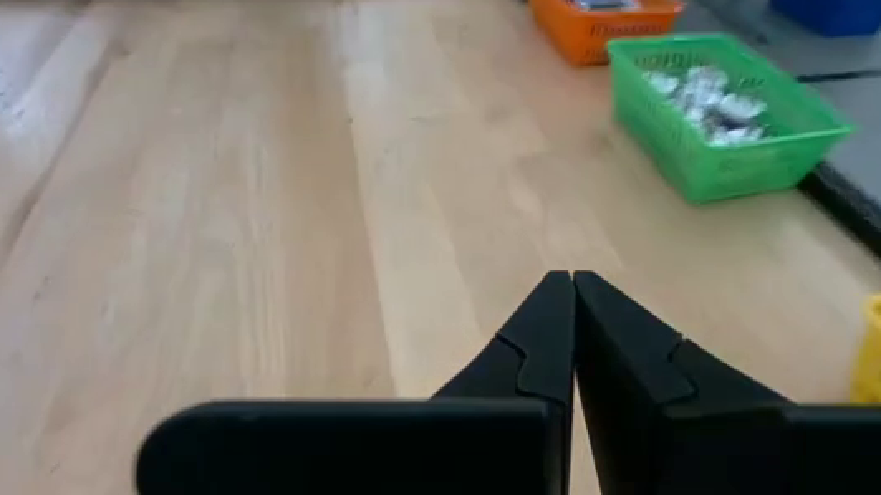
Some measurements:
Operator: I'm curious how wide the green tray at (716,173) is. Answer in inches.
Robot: About 6.4 in.
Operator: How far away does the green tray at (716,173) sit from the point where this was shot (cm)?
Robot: About 34.0 cm.
